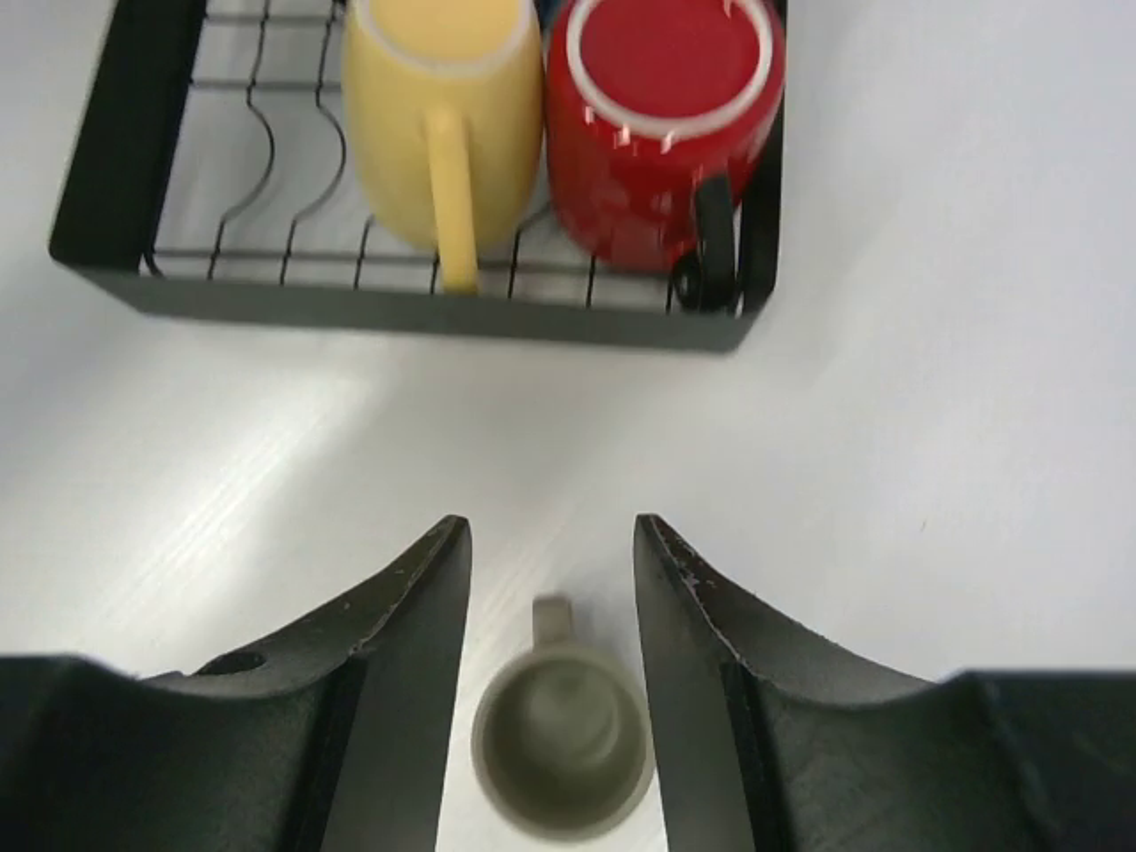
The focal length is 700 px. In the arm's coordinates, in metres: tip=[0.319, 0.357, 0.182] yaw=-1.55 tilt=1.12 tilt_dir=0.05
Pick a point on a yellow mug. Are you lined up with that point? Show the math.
Yellow mug: at (444, 75)
Going straight down, the gripper lands at: (571, 569)
Offset right in the image ≈ -0.037 m
Offset up in the image ≈ 0.146 m
Image right, in the arm's axes = (cos(yaw), sin(yaw)) = (cos(-1.55), sin(-1.55)) = (0.021, -1.000)
Image up, in the arm's axes = (-sin(yaw), cos(yaw)) = (1.000, 0.021)
Move = offset right · image right + offset up · image up = -0.037 · (0.021, -1.000) + 0.146 · (1.000, 0.021) = (0.145, 0.040) m
New position = tip + move = (0.319, 0.357) + (0.145, 0.040) = (0.464, 0.397) m
Distance to move = √(0.145² + 0.040²) = 0.150 m
Lined up (within 0.02 m)? 0.150 ≥ 0.02, so no
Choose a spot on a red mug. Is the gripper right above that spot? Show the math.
Red mug: at (664, 87)
Going straight down, the gripper lands at: (571, 569)
Offset right in the image ≈ 0.034 m
Offset up in the image ≈ 0.153 m
Image right, in the arm's axes = (cos(yaw), sin(yaw)) = (cos(-1.55), sin(-1.55)) = (0.021, -1.000)
Image up, in the arm's axes = (-sin(yaw), cos(yaw)) = (1.000, 0.021)
Move = offset right · image right + offset up · image up = 0.034 · (0.021, -1.000) + 0.153 · (1.000, 0.021) = (0.154, -0.031) m
New position = tip + move = (0.319, 0.357) + (0.154, -0.031) = (0.473, 0.326) m
Distance to move = √(0.154² + (-0.031)²) = 0.157 m
Lined up (within 0.02 m)? 0.157 ≥ 0.02, so no
